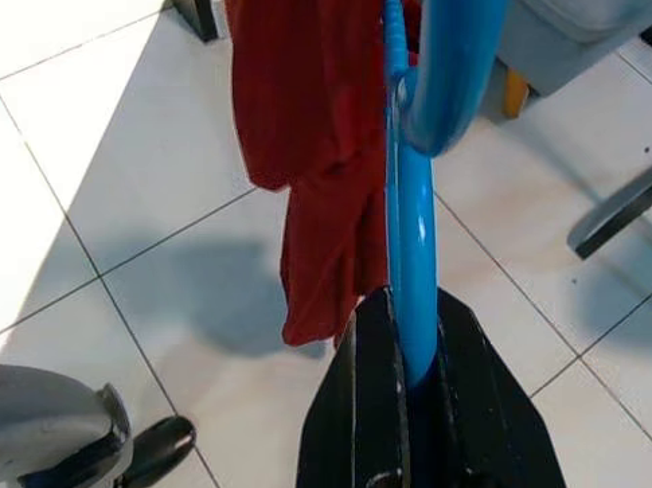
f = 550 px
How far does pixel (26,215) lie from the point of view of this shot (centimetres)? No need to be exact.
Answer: Its depth is about 96 centimetres.
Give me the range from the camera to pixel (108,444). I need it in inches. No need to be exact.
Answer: That's 18 inches.
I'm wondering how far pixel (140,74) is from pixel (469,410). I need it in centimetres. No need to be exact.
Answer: Best guess: 113 centimetres.
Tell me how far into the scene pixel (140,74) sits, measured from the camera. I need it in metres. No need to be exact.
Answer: 1.07 metres from the camera.
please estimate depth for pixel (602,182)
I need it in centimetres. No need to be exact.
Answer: Maybe 96 centimetres.
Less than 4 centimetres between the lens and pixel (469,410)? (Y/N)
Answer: N
